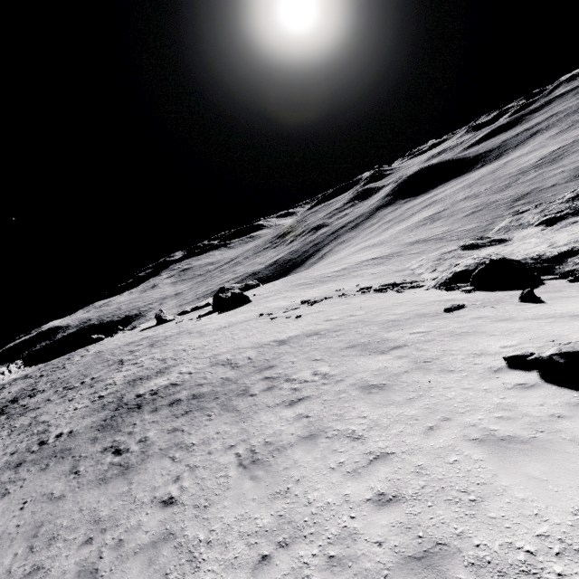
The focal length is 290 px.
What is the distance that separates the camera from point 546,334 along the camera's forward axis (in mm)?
8234

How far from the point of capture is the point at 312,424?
835cm

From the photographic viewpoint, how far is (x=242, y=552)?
5.36m

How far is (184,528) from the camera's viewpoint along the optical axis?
21.7ft

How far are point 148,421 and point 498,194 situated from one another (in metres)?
73.8

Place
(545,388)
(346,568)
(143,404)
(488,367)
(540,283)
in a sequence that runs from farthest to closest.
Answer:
(540,283)
(143,404)
(488,367)
(545,388)
(346,568)

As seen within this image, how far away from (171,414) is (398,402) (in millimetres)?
10062

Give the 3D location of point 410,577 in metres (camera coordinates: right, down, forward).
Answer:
(1.57, 3.73, 3.75)

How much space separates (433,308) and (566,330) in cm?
717

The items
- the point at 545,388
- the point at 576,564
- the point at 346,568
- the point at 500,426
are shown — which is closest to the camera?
the point at 576,564

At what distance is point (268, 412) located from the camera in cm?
1002

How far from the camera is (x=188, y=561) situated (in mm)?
5762

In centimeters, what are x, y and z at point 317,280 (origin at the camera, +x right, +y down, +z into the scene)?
(458, -138, 4650)

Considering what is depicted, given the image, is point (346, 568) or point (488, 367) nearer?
point (346, 568)

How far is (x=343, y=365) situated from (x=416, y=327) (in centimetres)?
400

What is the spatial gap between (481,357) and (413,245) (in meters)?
46.5

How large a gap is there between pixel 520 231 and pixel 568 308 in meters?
29.1

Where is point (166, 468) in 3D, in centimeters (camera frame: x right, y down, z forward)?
(-397, 575, 931)

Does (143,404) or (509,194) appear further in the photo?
(509,194)

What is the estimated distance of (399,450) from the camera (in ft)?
19.9

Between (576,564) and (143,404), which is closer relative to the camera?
(576,564)

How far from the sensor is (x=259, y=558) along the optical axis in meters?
5.07

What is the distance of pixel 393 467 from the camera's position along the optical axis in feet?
18.7
